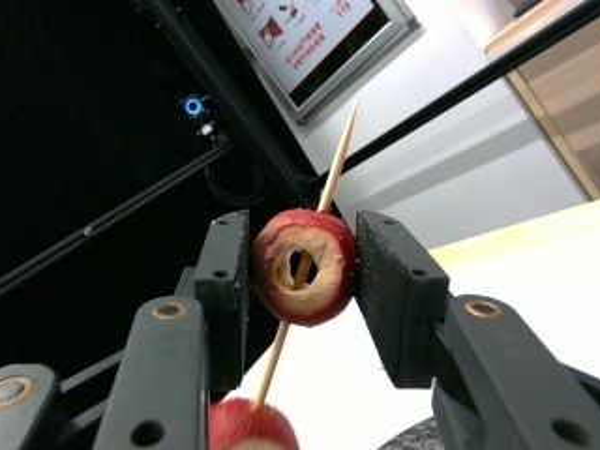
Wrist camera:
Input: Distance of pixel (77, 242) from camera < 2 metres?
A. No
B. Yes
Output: B
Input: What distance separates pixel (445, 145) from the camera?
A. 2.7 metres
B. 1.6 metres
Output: B
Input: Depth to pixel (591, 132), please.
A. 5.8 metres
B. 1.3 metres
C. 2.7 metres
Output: B
